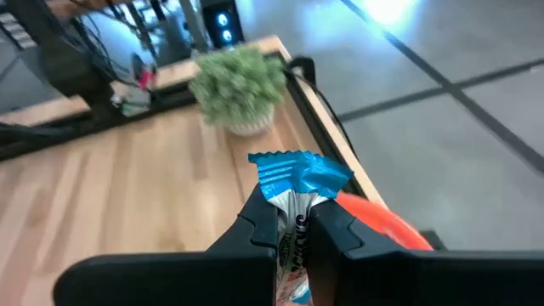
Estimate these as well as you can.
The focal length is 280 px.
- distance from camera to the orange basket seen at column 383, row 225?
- Approximately 21.5 centimeters
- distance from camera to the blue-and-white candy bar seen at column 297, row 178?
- Approximately 9.1 centimeters
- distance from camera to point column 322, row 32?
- Approximately 238.9 centimeters
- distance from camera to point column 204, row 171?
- Approximately 45.2 centimeters
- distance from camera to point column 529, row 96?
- Approximately 155.1 centimeters
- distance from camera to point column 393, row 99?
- Approximately 170.4 centimeters
